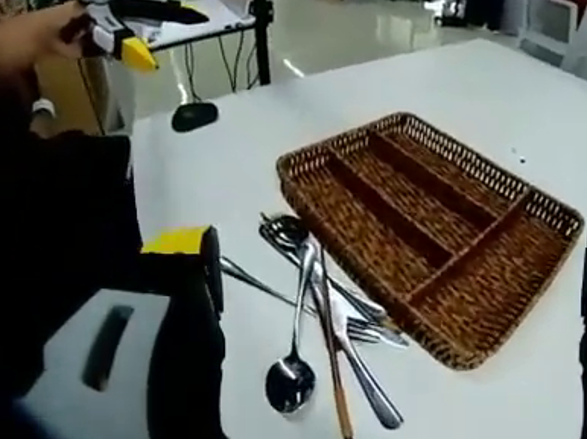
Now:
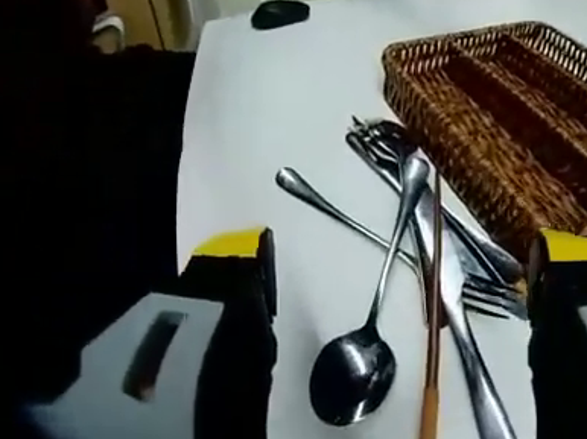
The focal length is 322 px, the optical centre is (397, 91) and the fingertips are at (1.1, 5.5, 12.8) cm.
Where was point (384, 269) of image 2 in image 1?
[296, 318]
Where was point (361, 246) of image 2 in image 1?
[278, 304]
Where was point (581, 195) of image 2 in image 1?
[428, 257]
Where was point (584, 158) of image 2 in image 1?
[424, 234]
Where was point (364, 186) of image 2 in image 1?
[275, 264]
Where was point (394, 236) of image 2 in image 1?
[299, 296]
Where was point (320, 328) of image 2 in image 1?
[263, 357]
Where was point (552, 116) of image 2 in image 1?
[412, 196]
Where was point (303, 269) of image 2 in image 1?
[245, 322]
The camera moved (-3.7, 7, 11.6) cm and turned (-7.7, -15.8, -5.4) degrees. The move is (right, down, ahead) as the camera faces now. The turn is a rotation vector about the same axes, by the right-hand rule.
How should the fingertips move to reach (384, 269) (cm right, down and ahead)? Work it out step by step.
In image 1: (296, 318)
Lens distortion: too large to triangulate
Estimated depth ≈ 18.9 cm
Right of the camera ≈ -0.8 cm
Down from the camera ≈ 11.8 cm
From the fingertips = (right, down, depth) - fingertips = (-0.8, 11.8, 18.9) - (1.1, 5.5, 12.8) = (-1.9, 6.3, 6.1) cm
Is that point where the fingertips would close? no
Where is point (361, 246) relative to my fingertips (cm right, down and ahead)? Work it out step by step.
In image 1: (278, 304)
Lens distortion: too large to triangulate
Estimated depth ≈ 20.3 cm
Right of the camera ≈ -2.5 cm
Down from the camera ≈ 10.8 cm
From the fingertips = (right, down, depth) - fingertips = (-2.5, 10.8, 20.3) - (1.1, 5.5, 12.8) = (-3.6, 5.3, 7.5) cm
Is that point where the fingertips would close? no
